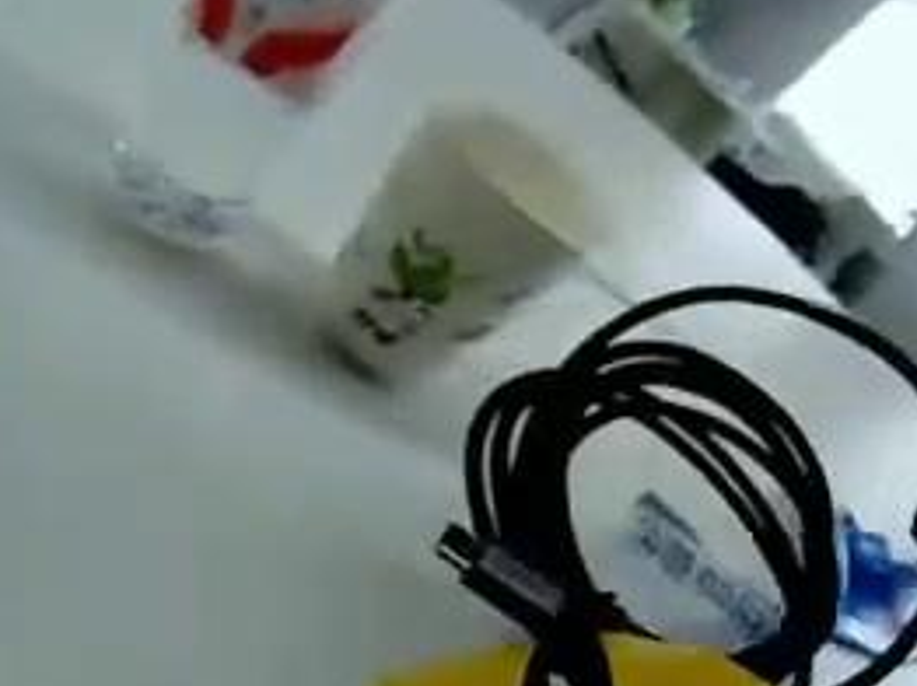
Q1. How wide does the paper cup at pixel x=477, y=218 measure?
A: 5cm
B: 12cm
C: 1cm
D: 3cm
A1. A

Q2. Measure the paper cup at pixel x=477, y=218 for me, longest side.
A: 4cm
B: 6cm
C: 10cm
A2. C

